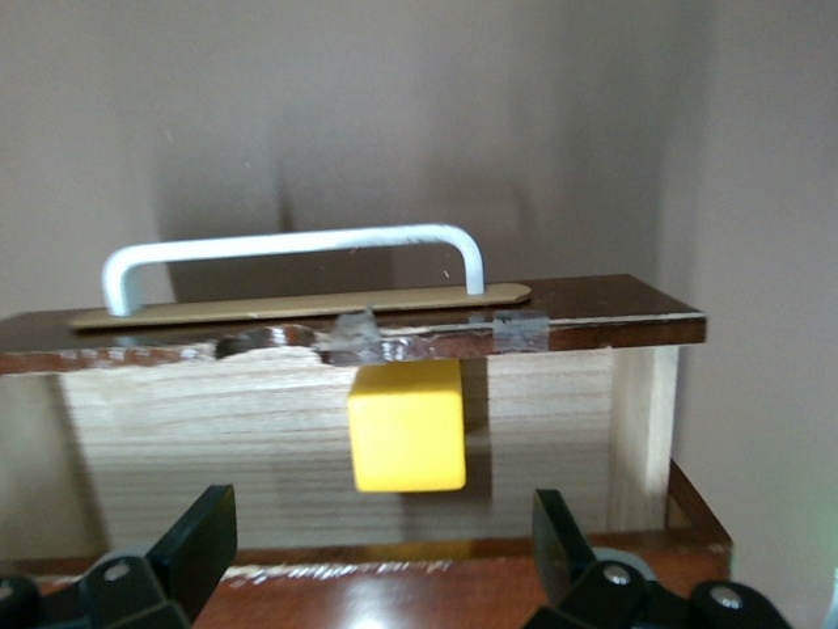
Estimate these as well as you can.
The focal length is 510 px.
Query: Distance, please: fingertips to the white handle at 123,302.
1) 7 cm
2) 33 cm
3) 15 cm
Result: 3
Query: How should the TCP move vertically in its camera image, up or down, to point straight at the yellow block at 406,405?
1) up
2) down
Result: 1
Query: How far must you still advance to be level with the yellow block at 406,405?
1) 3 cm
2) 4 cm
3) 10 cm
4) 6 cm
Result: 4
